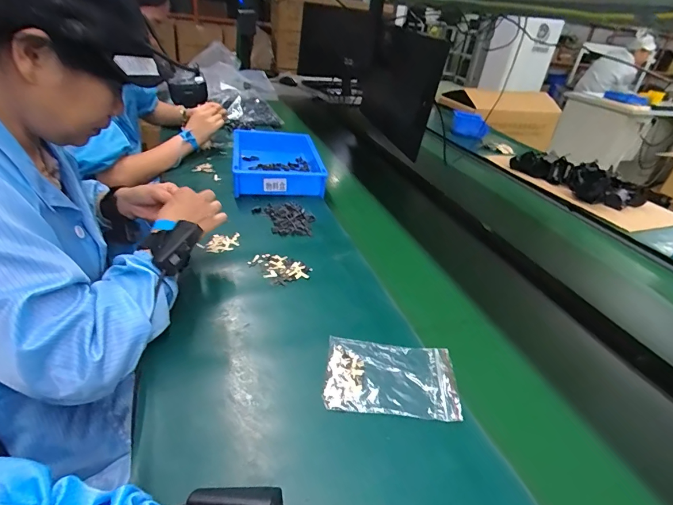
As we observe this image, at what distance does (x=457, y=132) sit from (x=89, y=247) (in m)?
1.190

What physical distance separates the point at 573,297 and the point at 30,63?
879 mm

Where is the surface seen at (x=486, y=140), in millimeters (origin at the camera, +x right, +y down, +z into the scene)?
(507, -379, 1308)

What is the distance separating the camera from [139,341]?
1.357 feet

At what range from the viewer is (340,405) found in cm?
43.0

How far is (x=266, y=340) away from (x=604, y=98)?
98.11 inches

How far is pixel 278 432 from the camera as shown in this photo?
40.1 centimetres

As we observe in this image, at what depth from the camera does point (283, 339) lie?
498 mm

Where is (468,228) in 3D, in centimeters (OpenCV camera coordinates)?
(35.0, -6.3, 102.9)

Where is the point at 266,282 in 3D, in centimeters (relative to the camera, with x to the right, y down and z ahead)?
(-10.8, 4.6, 59.4)

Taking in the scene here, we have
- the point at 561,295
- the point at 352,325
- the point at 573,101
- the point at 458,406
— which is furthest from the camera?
the point at 573,101

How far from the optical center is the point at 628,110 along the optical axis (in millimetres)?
2075

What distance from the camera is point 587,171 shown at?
0.986 metres

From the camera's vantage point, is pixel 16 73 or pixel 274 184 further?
pixel 274 184

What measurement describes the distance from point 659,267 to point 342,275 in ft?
2.214

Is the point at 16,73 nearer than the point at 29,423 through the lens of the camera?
Yes

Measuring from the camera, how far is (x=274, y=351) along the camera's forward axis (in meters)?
0.479

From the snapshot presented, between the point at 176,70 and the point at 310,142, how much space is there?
50.5cm

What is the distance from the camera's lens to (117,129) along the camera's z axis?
0.690 m

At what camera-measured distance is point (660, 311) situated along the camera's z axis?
2.515 ft

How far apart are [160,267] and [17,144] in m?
0.187

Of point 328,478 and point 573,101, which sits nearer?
point 328,478

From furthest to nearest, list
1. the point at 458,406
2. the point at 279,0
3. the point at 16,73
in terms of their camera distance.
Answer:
the point at 279,0, the point at 458,406, the point at 16,73
